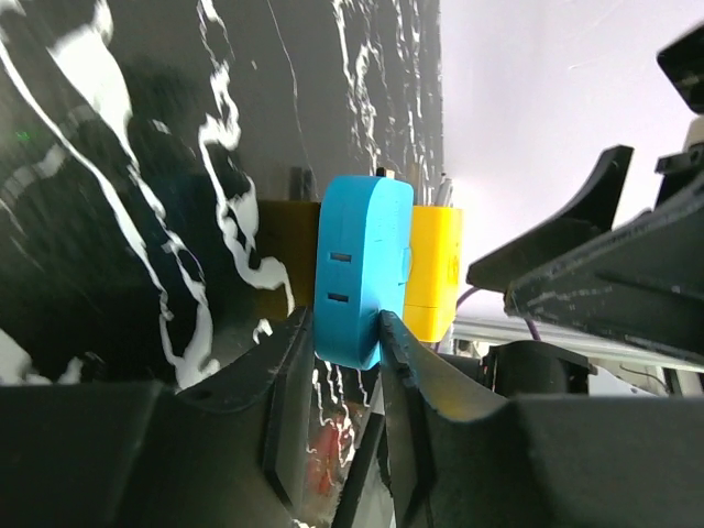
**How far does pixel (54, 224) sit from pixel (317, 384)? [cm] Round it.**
15

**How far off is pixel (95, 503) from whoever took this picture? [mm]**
29

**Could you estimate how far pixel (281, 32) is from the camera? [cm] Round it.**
15

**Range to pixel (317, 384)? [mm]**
213

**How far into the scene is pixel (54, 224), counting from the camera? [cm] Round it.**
8

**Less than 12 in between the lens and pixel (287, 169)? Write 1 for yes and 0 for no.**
1

